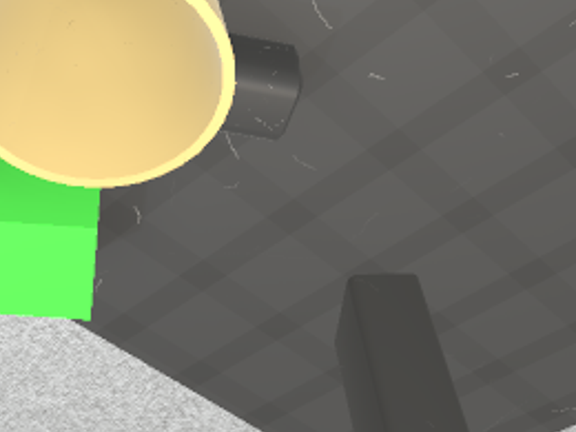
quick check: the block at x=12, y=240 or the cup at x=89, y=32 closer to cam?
The cup is nearer.
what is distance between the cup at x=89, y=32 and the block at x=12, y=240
About 10.8 centimetres apart.
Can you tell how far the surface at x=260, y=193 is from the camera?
It's roughly 38.6 centimetres from the lens.
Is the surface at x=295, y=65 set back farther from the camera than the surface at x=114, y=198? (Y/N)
N
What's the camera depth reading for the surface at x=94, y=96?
It's 24.6 centimetres away.
